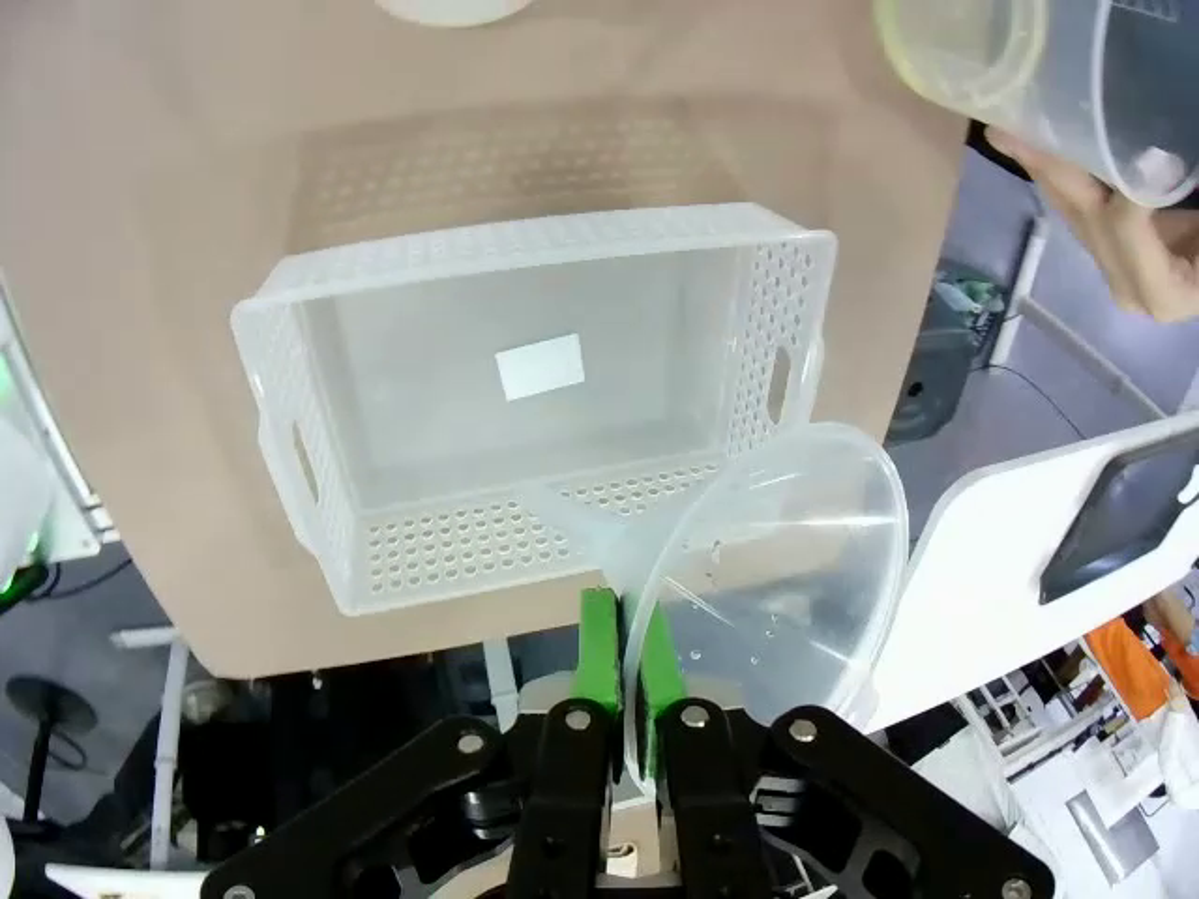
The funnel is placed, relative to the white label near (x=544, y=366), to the right in this shot.
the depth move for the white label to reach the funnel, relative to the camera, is closer
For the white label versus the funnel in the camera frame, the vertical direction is up.
